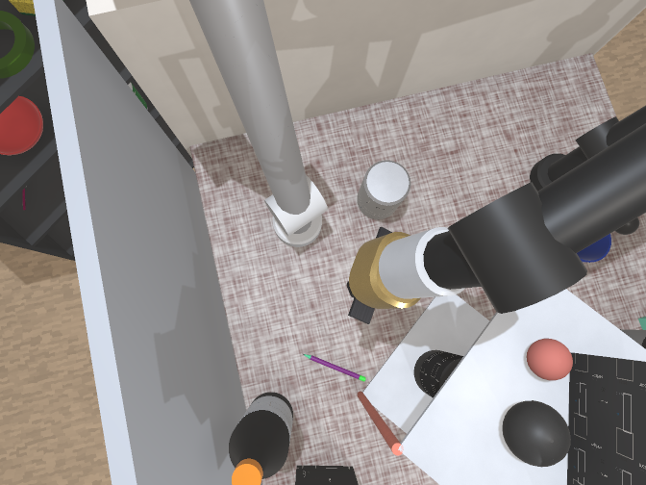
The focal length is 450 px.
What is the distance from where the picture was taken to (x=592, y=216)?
26.5cm

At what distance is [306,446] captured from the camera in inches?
29.17

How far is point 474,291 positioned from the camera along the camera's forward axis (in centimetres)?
79.3

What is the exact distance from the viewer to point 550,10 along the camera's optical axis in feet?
2.25

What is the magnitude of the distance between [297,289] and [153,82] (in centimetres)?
39.5

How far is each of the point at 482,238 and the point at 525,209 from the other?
29mm

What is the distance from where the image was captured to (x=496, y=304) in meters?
0.29

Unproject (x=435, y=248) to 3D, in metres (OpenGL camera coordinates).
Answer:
(0.084, -0.005, -0.339)

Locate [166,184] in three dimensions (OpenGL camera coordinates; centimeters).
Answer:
(-25.1, 9.3, -71.2)

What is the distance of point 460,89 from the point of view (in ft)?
2.81

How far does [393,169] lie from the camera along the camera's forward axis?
2.329 feet

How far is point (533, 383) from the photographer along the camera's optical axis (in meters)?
0.46

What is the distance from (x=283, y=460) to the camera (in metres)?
0.55

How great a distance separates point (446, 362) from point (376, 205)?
257 millimetres

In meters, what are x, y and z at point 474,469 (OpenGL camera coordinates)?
(0.148, -0.221, -0.444)

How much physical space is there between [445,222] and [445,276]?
500 mm
